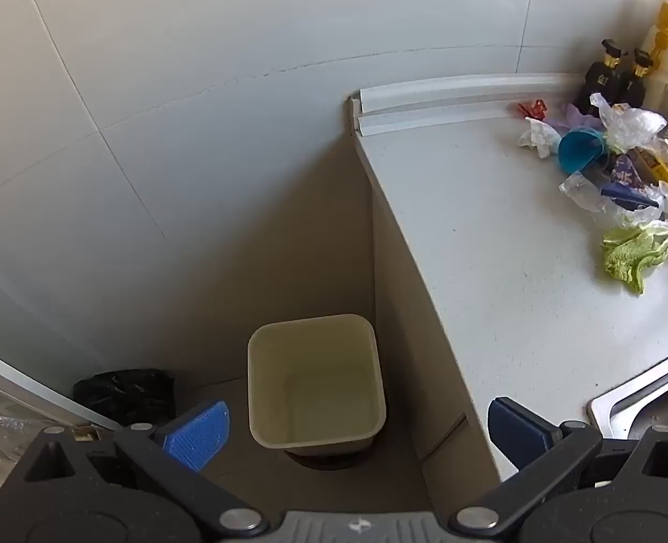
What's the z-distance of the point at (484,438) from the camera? about 303 millimetres
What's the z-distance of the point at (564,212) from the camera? about 423 millimetres
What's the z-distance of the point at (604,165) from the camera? about 421 millimetres
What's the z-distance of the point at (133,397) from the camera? about 910 millimetres
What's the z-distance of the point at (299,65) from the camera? about 442 millimetres
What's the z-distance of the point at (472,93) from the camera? about 511 millimetres
